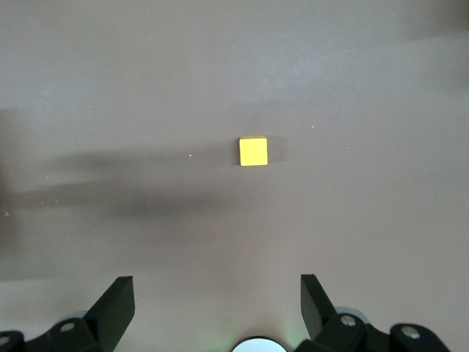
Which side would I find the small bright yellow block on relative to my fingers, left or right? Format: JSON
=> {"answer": "right"}
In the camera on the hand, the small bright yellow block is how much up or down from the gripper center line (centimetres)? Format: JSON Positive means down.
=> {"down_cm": -7.3}
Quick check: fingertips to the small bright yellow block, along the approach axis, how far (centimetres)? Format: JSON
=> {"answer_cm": 36.3}
